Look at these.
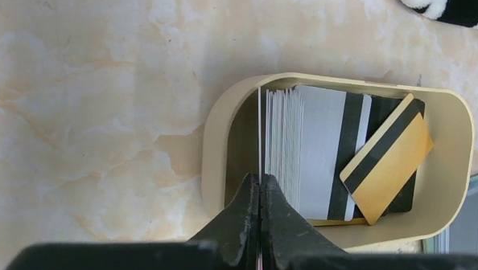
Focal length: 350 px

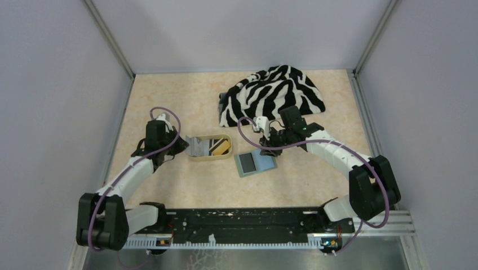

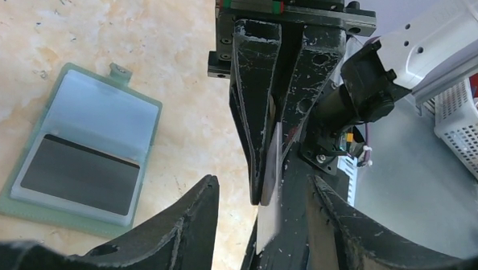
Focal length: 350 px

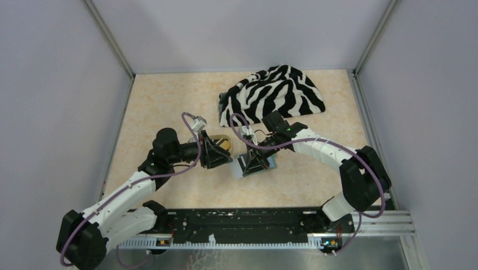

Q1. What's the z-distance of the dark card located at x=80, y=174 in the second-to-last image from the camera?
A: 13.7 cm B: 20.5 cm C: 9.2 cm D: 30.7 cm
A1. D: 30.7 cm

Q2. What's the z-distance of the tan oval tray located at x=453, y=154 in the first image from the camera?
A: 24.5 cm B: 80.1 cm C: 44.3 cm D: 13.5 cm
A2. A: 24.5 cm

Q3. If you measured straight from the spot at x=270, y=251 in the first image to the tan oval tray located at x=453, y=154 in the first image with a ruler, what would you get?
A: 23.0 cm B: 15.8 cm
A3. A: 23.0 cm

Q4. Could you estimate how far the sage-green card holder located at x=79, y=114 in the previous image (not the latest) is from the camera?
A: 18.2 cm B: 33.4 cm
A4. B: 33.4 cm

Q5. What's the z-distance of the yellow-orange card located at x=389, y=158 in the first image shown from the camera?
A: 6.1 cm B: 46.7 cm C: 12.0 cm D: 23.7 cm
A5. D: 23.7 cm

